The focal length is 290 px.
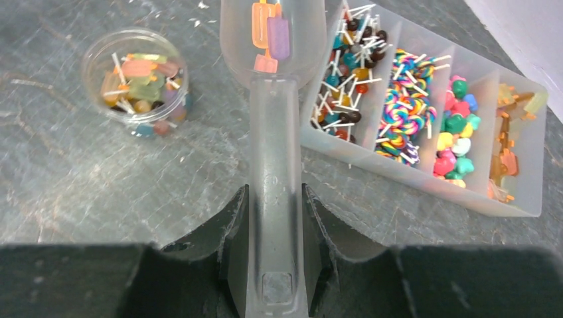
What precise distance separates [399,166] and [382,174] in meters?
0.04

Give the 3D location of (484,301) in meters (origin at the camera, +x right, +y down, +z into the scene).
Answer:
(0.021, 0.015, 0.030)

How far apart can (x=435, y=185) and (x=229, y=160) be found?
224 mm

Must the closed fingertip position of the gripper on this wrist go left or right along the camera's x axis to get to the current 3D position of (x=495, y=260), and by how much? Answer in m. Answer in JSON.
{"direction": "right", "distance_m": 0.027}

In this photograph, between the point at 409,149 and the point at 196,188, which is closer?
the point at 196,188

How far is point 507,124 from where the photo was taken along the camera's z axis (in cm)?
37.7

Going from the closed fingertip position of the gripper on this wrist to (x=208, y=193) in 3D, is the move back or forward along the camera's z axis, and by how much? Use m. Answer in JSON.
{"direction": "forward", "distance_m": 0.142}

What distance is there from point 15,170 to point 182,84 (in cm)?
17.0

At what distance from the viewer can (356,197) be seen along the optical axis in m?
0.33

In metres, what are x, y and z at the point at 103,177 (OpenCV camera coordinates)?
(-0.167, 0.016, 0.271)

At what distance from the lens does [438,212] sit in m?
0.35

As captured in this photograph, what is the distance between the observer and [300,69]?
5.71 inches

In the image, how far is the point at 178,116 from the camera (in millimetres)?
277

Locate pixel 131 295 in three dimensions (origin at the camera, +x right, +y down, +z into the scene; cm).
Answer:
(-1.6, 1.5, 3.1)

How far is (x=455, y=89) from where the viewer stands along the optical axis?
355 mm

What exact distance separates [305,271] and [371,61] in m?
0.30

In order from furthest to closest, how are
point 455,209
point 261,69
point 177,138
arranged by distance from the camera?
point 455,209, point 177,138, point 261,69

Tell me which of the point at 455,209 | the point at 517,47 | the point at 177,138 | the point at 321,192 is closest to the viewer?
the point at 177,138

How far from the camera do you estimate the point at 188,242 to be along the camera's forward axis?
3.05 inches

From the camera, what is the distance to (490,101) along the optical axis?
13.63 inches

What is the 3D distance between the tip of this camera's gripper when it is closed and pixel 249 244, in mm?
33

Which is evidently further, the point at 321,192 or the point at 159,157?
the point at 321,192

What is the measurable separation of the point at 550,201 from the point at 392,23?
34.0 cm

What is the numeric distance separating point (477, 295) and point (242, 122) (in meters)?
0.30

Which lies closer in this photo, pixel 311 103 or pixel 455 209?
pixel 311 103

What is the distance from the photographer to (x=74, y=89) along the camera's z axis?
0.916 feet

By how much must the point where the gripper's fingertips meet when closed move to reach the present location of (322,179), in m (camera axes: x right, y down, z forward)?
(0.050, 0.005, 0.175)
